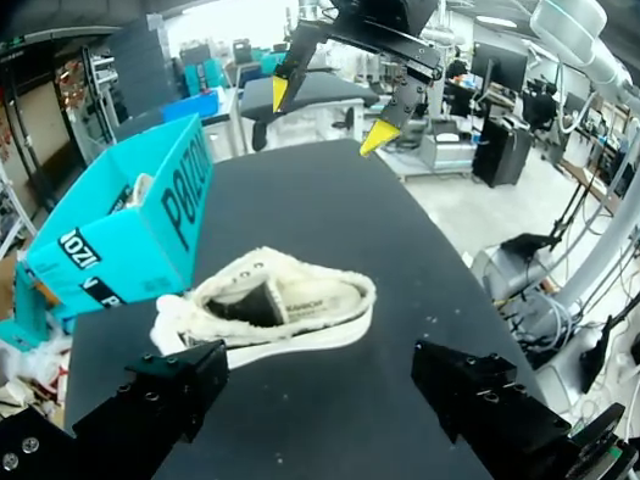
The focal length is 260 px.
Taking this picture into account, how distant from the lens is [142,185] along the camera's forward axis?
0.40 metres

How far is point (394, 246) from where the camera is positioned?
38.5 centimetres

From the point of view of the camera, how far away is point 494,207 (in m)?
1.65

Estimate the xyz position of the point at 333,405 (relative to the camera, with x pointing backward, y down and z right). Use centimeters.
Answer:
(-22.7, 17.0, 1.4)

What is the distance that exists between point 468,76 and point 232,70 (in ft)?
13.75

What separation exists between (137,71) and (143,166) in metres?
1.16

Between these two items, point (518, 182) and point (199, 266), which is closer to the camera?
point (199, 266)

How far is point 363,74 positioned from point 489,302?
466.7 centimetres

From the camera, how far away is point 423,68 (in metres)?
0.16

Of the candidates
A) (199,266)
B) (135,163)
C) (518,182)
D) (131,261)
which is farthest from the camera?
(518,182)

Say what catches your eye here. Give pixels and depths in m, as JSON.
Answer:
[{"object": "shoe", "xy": [277, 310], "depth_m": 0.237}, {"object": "box", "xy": [123, 236], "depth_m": 0.250}]

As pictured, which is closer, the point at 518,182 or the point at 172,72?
the point at 172,72

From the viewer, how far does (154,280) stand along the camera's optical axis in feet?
1.02

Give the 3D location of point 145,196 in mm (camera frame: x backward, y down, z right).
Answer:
(-252, -54, -205)

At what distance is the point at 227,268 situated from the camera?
0.25 meters

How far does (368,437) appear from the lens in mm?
198

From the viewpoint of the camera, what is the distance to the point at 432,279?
33.5 cm

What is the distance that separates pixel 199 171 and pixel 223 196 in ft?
0.26
